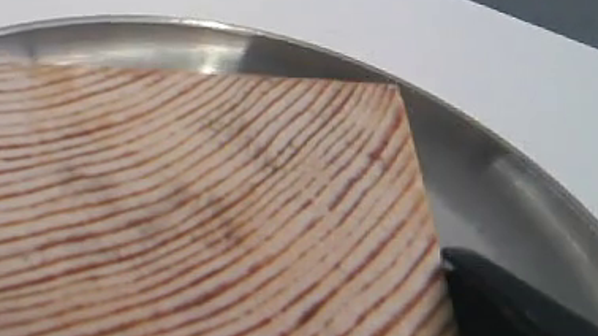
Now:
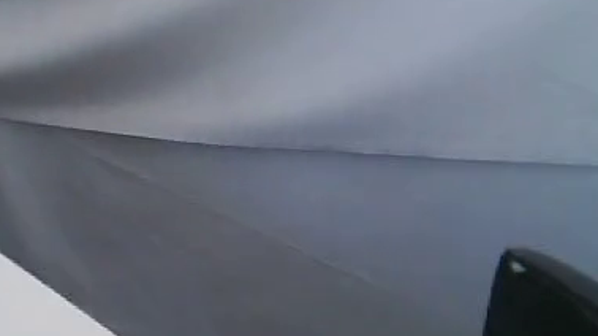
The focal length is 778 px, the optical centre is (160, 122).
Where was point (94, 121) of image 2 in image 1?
out of view
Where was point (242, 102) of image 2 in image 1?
out of view
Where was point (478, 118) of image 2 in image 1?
out of view
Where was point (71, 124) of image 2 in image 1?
out of view
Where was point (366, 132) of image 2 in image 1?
out of view
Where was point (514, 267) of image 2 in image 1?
on the gripper
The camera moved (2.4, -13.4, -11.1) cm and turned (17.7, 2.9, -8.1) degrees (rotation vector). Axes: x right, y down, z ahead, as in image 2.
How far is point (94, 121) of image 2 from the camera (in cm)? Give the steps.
Match in image 1: out of view, so can't triangulate
Depth ≈ 109.4 cm
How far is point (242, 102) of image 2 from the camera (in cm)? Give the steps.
Match in image 1: out of view, so can't triangulate
Depth ≈ 97.5 cm
